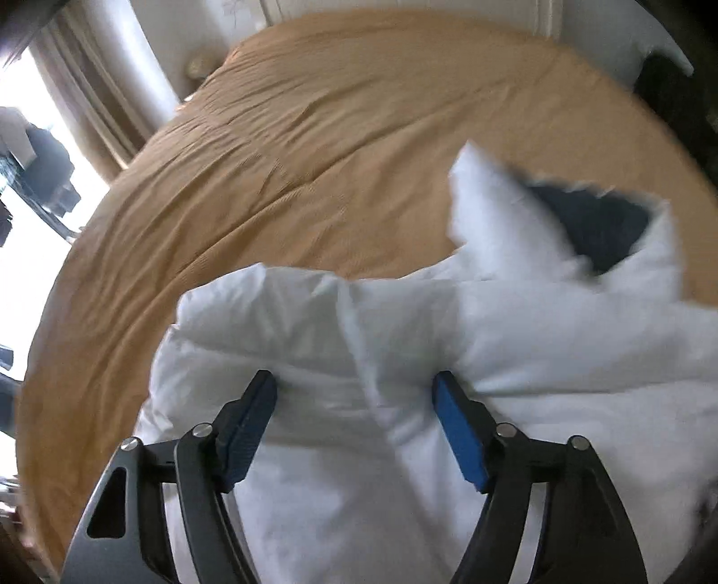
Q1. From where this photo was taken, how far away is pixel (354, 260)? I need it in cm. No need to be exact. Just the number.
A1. 17

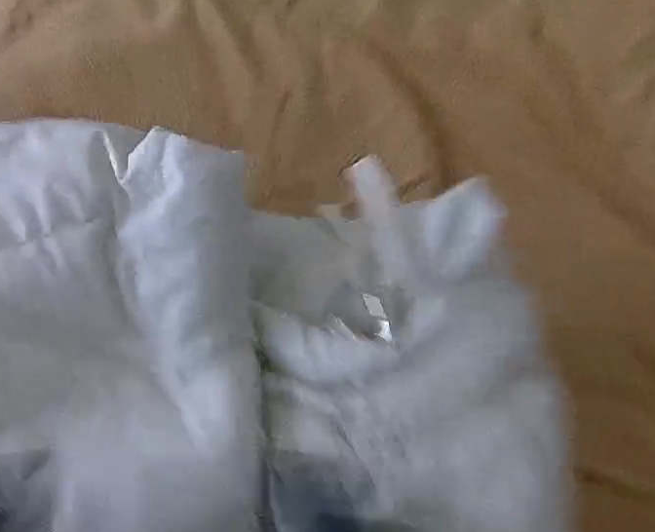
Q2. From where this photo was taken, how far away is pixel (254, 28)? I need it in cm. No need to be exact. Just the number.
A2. 35

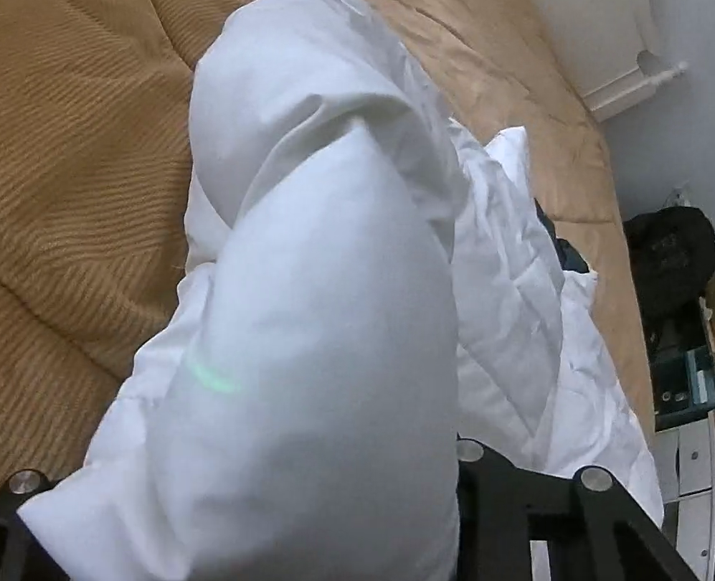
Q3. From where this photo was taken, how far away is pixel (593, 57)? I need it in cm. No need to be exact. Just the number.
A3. 140

